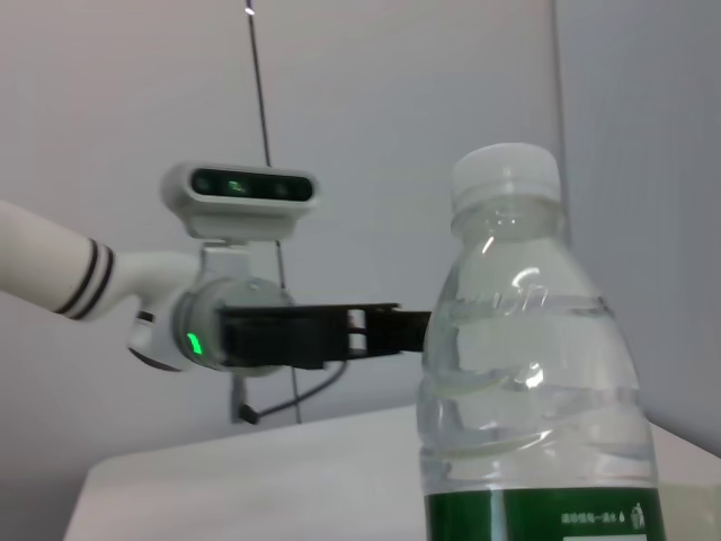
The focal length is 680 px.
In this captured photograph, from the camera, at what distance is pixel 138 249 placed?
775 mm

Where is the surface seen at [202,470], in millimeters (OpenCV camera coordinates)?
(-173, 207, 716)

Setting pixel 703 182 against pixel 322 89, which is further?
pixel 322 89

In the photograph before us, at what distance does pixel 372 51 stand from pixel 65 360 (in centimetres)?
49.7

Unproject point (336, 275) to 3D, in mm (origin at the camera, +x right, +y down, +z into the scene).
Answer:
(-39, 4, 837)

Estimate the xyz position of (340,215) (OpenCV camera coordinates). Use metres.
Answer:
(-0.033, -0.069, 0.829)

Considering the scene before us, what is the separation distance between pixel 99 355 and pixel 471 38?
57.2cm

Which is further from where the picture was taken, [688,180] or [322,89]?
[322,89]

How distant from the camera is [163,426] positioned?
0.800 m

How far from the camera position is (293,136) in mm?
807

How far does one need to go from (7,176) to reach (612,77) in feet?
2.181

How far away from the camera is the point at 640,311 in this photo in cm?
76.5

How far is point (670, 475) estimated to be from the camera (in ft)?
2.050

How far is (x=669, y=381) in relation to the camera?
0.733 metres

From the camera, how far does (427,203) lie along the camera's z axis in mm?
849

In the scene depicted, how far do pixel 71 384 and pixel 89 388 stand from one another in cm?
1.9

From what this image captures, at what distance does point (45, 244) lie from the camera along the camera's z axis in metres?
0.437

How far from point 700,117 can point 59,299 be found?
0.571 m

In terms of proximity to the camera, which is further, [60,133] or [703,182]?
[60,133]

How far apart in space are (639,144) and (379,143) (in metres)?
0.292

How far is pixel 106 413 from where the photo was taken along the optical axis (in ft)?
2.563
